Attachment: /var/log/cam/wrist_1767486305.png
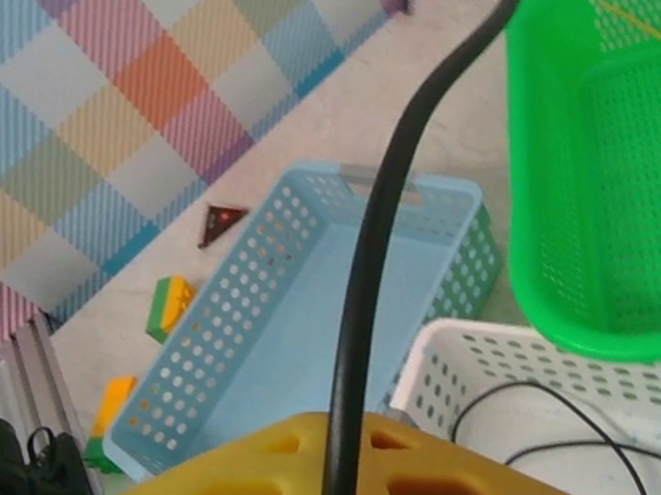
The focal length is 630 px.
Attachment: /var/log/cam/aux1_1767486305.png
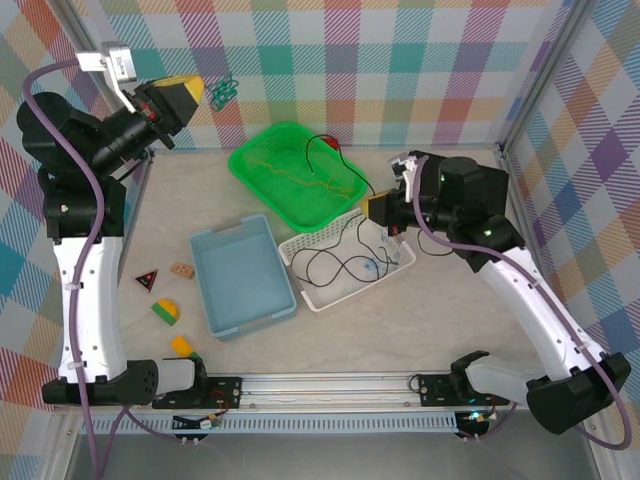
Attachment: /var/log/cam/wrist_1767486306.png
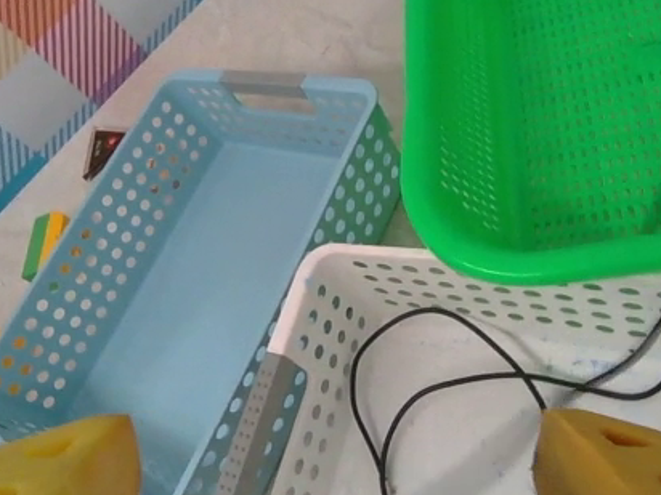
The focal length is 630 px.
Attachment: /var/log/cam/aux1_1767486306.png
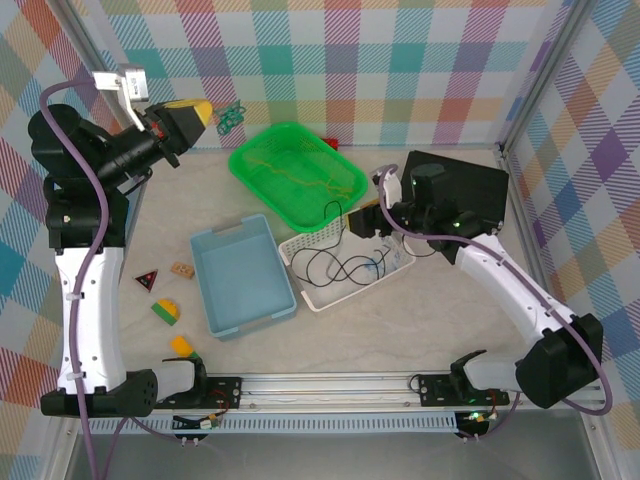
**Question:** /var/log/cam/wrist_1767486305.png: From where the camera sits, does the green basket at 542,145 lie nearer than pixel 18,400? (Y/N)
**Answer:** Y.

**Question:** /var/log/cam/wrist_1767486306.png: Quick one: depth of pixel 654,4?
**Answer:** Maybe 41.4 cm.

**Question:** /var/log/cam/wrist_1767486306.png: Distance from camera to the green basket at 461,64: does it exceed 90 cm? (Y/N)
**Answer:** N.

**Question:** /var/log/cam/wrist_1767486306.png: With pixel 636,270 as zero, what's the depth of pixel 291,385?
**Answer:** My estimate is 8.1 cm.

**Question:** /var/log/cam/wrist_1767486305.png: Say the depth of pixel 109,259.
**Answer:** Pixel 109,259 sits about 82.3 cm away.

